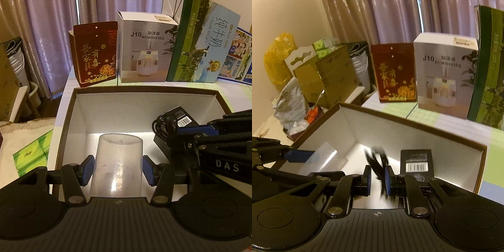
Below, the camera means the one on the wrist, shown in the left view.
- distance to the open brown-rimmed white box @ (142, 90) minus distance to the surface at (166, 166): 0.115 m
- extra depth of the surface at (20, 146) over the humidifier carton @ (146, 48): 0.228 m
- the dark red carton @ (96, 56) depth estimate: 0.318 m
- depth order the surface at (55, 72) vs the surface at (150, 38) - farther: the surface at (55, 72)
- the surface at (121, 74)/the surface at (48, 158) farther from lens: the surface at (121, 74)
